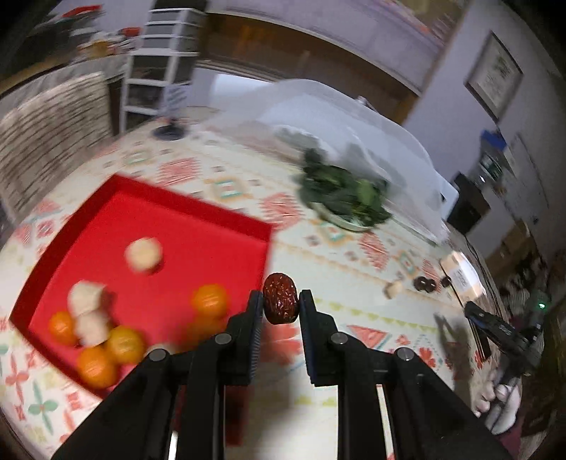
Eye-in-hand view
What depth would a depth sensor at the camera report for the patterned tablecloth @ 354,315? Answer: The distance between the lens and the patterned tablecloth @ 354,315 is 259 mm.
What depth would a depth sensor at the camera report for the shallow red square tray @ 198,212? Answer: The distance between the lens and the shallow red square tray @ 198,212 is 253 mm.
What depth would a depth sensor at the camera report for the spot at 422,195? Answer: The distance between the lens and the spot at 422,195 is 477 mm.
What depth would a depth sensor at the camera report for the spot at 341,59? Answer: The distance between the lens and the spot at 341,59 is 1012 mm.
